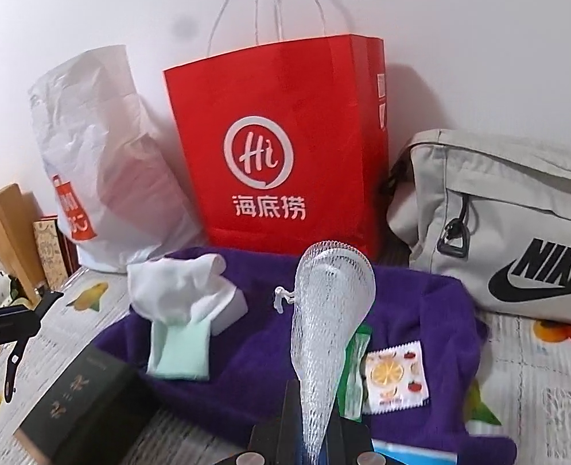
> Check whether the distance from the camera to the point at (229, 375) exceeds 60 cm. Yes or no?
No.
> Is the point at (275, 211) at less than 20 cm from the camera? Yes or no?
No.
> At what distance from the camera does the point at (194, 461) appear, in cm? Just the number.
23.3
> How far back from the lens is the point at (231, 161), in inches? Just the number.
15.7
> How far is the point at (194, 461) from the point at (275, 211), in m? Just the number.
0.274
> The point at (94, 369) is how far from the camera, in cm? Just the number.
25.6
